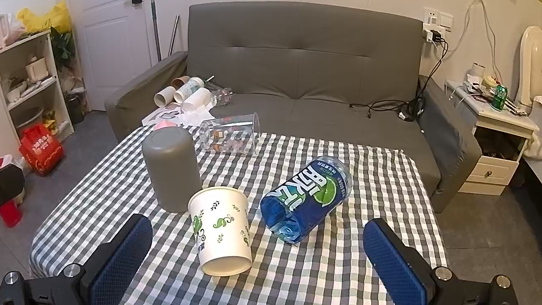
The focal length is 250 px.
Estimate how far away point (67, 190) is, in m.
1.051
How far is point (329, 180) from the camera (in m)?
0.288
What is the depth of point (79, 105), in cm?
168.6
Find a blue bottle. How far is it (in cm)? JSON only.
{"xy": [294, 208], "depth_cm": 25.3}
